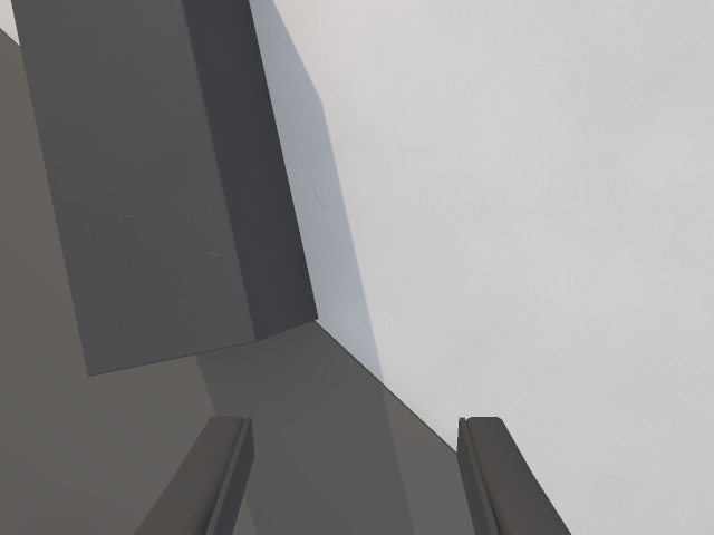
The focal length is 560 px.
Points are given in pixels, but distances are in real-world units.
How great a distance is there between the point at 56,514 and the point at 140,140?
174mm

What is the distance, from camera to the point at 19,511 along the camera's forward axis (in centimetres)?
24.0

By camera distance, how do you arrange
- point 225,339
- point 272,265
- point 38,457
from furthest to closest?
1. point 38,457
2. point 272,265
3. point 225,339

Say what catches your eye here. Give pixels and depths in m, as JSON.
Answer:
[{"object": "block", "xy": [164, 176], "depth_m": 0.155}]

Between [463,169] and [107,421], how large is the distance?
17.4 cm

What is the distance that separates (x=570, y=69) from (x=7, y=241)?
234 millimetres

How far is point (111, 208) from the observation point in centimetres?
15.9

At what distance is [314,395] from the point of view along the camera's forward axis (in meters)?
0.21

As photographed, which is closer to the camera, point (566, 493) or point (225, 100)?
point (225, 100)

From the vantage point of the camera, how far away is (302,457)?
0.21 m

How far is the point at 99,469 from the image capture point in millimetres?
230

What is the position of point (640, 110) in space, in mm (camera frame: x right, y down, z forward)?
(94, -52, 184)

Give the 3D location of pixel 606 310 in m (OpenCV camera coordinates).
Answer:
(0.084, 0.014, 0.188)

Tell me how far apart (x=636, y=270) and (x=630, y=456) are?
0.06 metres

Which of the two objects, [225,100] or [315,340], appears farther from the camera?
[315,340]

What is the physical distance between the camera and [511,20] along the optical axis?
19.3 cm

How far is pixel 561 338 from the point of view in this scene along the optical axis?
191 mm

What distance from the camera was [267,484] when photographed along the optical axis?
8.42 inches
